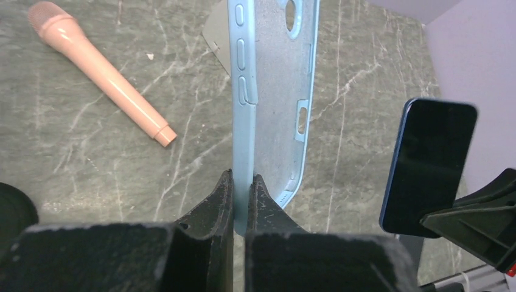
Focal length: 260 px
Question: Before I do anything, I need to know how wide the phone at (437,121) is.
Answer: 0.069 m.

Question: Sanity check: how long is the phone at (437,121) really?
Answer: 0.142 m.

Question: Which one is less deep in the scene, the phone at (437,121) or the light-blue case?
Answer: The light-blue case.

